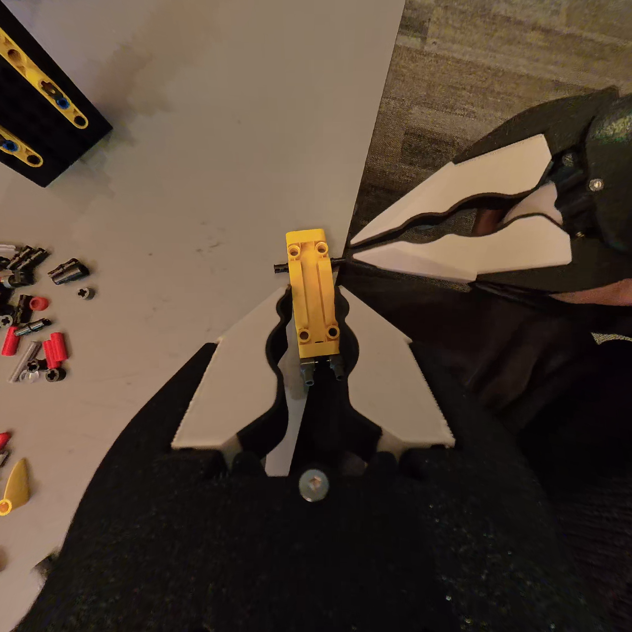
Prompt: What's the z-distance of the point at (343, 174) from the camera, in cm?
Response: About 16.7 cm.

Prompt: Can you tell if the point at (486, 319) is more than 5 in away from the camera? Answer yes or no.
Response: yes

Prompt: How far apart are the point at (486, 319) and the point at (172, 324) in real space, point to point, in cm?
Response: I get 27.6 cm.

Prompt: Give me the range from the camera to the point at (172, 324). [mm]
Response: That's 152 mm.

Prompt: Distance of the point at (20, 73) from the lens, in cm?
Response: Maybe 11.9 cm.

